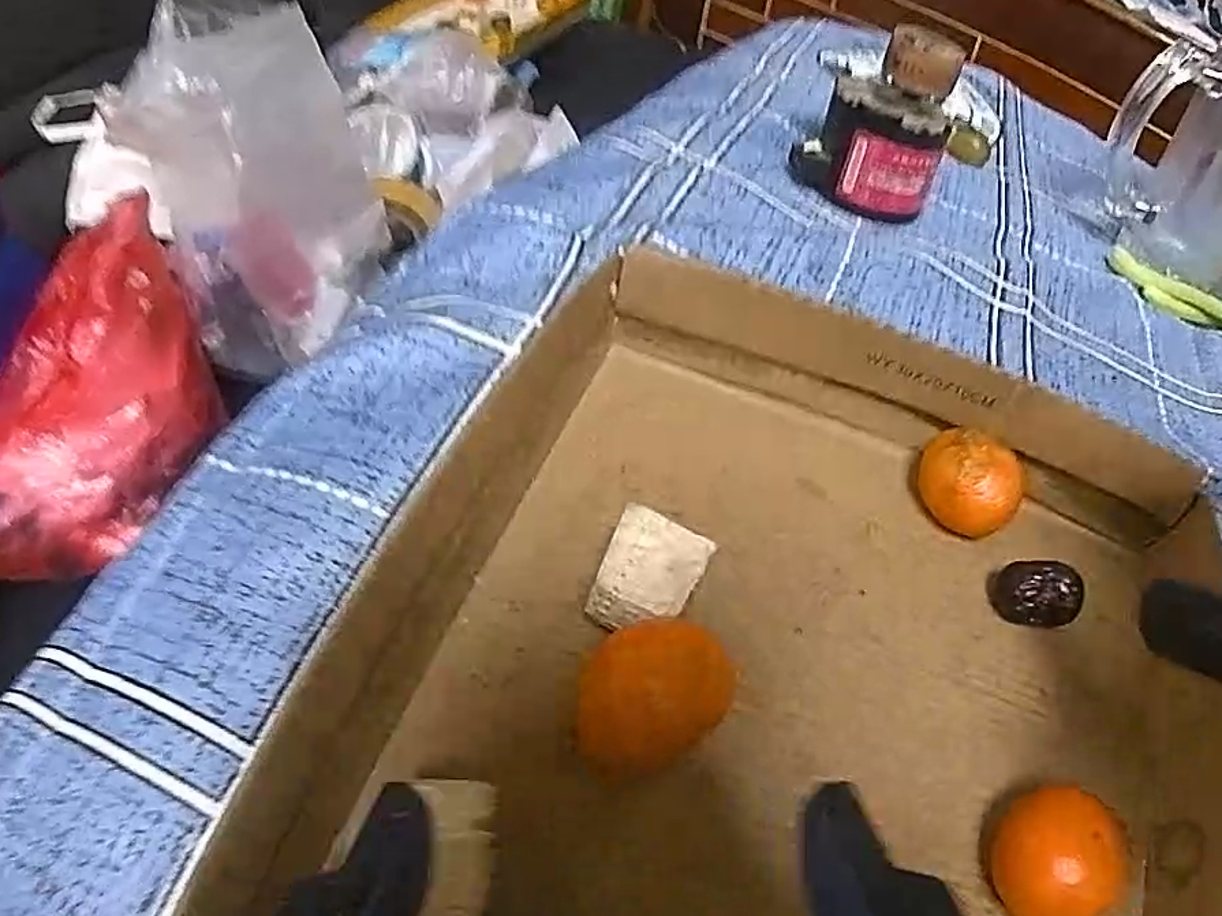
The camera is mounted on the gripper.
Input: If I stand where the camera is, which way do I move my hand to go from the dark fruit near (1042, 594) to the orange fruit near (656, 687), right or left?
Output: left
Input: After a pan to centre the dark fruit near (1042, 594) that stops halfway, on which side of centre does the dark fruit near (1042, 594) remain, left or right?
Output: right
